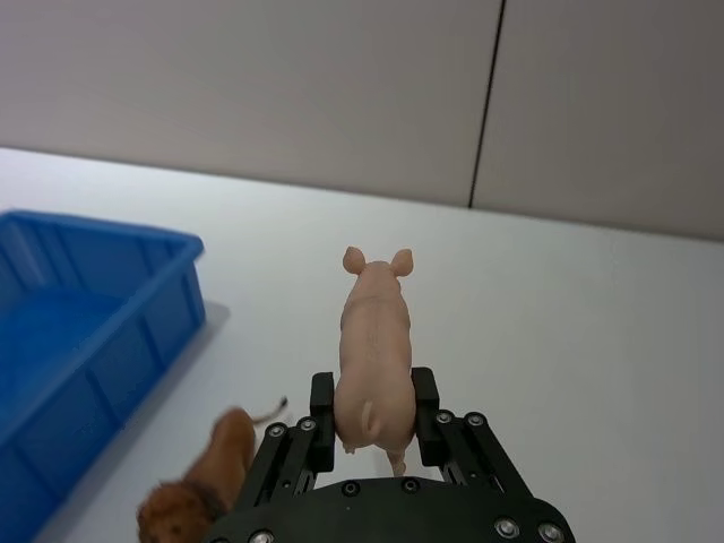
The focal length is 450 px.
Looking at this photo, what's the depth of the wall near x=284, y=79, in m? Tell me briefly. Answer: The wall near x=284, y=79 sits 0.488m from the camera.
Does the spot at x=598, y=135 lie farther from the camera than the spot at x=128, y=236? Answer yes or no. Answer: yes
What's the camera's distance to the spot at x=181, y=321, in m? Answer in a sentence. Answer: From where the picture was taken, the spot at x=181, y=321 is about 0.321m away.
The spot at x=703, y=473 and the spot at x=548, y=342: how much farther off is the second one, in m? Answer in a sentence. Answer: The distance from the camera to the spot at x=548, y=342 minus the distance to the spot at x=703, y=473 comes out to 0.084m.
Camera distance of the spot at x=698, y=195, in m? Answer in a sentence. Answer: From the viewpoint of this photo, the spot at x=698, y=195 is 0.439m away.
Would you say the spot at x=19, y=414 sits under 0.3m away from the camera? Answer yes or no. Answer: yes
